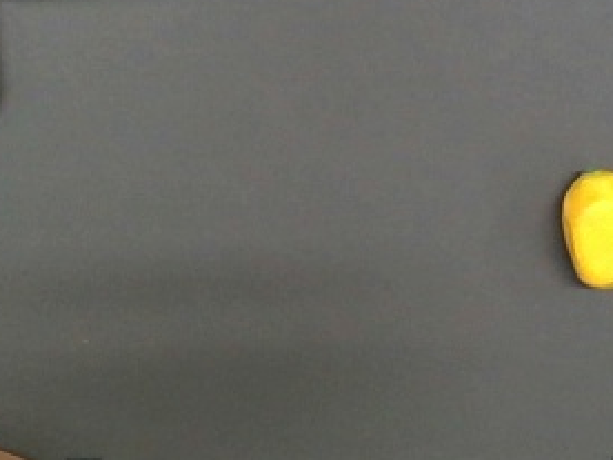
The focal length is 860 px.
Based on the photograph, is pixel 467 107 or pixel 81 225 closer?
pixel 467 107

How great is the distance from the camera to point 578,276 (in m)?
0.554

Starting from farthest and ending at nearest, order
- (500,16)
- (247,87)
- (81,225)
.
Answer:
1. (81,225)
2. (247,87)
3. (500,16)

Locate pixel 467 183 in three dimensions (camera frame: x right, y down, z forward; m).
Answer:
(0.111, -0.032, 0.583)

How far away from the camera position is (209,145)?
605 mm

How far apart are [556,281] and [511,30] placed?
17.8 cm

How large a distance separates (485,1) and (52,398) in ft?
1.414

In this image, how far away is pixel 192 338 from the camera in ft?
2.112

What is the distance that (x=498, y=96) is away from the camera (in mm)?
564

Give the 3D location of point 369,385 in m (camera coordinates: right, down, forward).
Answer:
(0.047, 0.113, 0.631)

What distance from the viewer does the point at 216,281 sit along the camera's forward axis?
629 mm

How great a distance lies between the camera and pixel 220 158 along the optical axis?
0.606m

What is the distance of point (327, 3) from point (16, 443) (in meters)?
0.408

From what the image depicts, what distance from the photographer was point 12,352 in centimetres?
66.8

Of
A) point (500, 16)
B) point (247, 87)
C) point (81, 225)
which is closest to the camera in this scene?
point (500, 16)

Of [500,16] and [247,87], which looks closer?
[500,16]

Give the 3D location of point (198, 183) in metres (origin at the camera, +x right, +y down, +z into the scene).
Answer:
(-0.074, -0.034, 0.613)

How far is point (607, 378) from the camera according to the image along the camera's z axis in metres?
0.602

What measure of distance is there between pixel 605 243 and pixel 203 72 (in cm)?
29.3

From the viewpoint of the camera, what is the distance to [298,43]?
1.895ft

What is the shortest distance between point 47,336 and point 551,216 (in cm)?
37.8

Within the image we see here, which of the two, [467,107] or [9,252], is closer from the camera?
[467,107]

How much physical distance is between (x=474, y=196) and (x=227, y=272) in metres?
0.184
